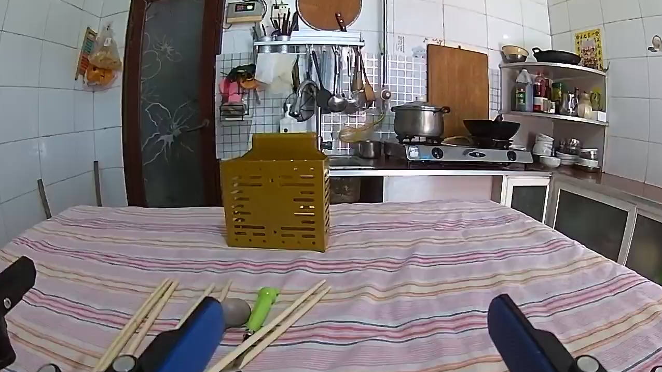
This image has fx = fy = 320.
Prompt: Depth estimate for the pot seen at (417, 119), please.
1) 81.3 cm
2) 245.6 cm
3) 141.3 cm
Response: 3

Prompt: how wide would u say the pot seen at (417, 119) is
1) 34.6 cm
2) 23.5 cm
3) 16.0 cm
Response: 2

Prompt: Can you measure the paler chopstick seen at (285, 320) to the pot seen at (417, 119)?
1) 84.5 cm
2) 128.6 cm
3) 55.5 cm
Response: 2

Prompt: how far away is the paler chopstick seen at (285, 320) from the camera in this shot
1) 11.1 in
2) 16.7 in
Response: 1

